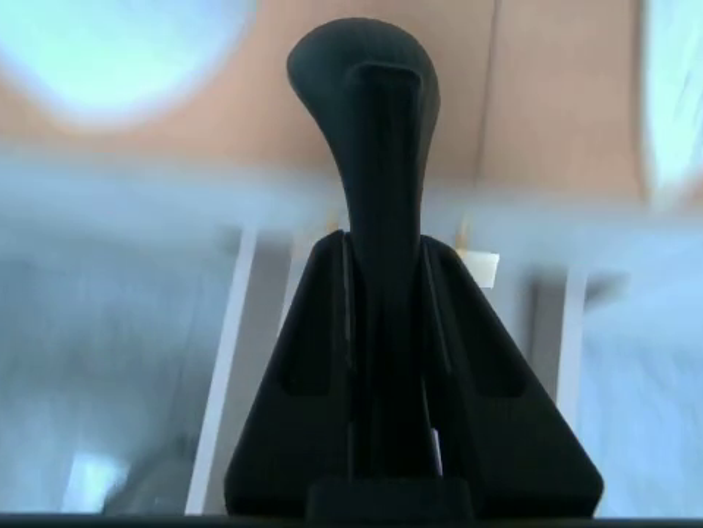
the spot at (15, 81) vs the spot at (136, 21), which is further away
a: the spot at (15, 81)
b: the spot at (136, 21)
a
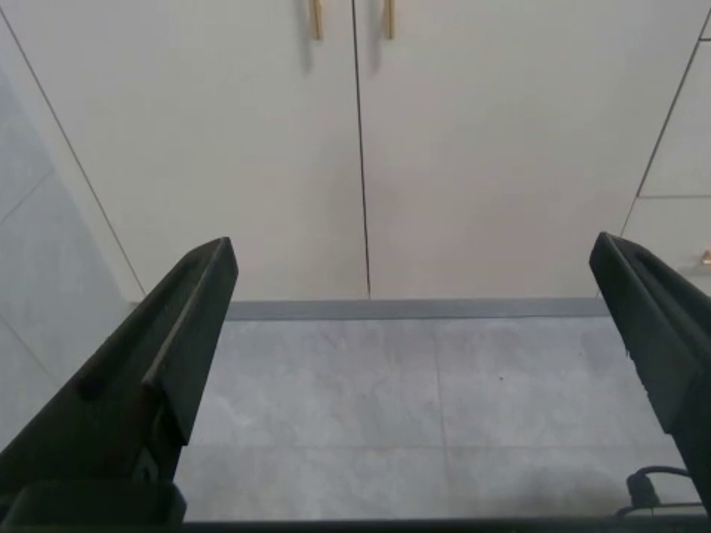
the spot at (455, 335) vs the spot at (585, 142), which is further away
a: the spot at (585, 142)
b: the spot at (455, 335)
b
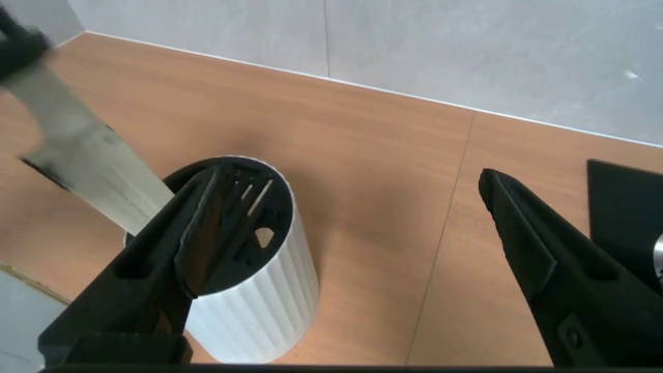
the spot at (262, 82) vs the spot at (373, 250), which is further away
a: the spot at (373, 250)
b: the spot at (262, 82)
b
